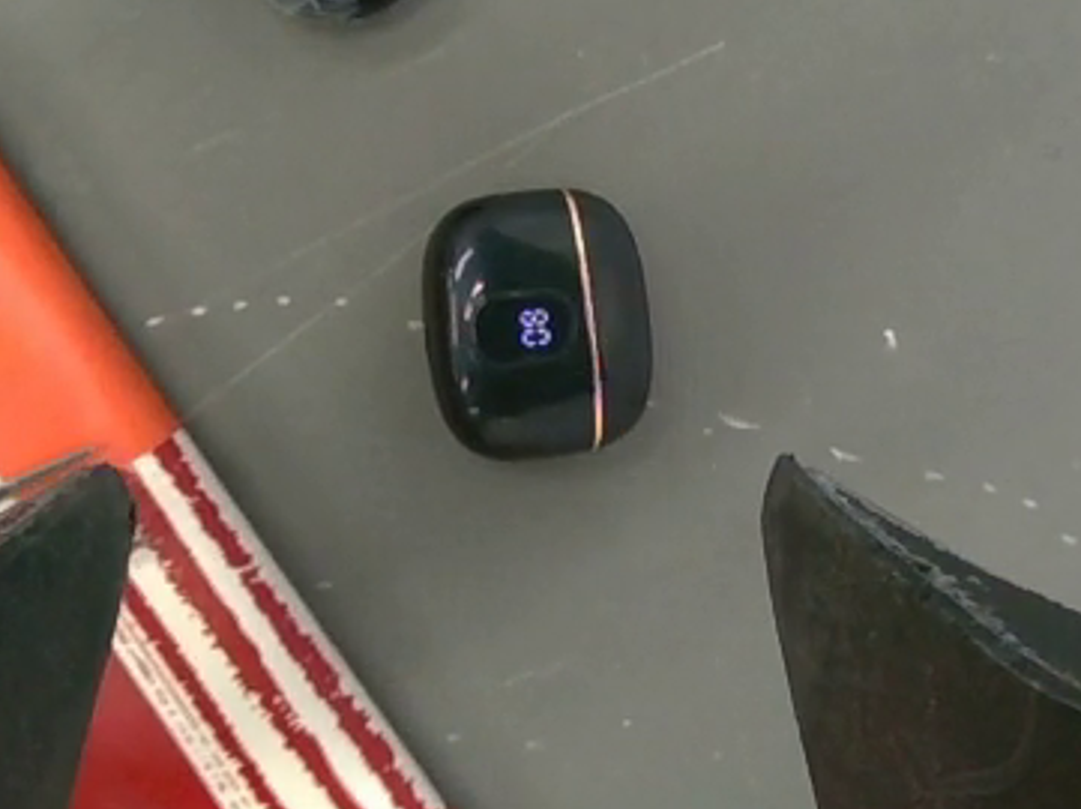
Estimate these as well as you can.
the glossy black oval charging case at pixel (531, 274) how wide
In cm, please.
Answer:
Approximately 4.4 centimeters.
